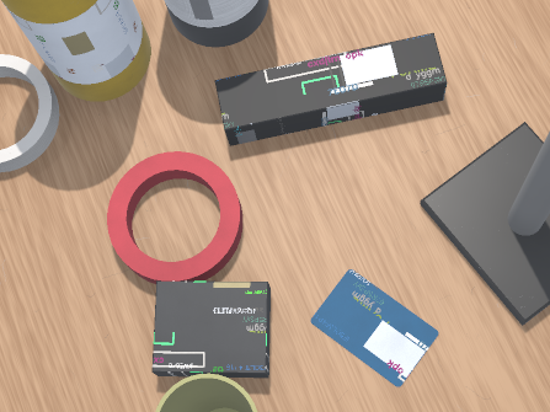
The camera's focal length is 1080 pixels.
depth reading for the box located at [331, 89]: 86.2cm.
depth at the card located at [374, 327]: 84.8cm.
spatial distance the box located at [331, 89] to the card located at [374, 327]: 19.1cm.
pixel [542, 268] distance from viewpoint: 83.7cm.
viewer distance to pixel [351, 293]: 85.7cm.
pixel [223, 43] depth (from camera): 91.7cm.
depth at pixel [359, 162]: 88.6cm.
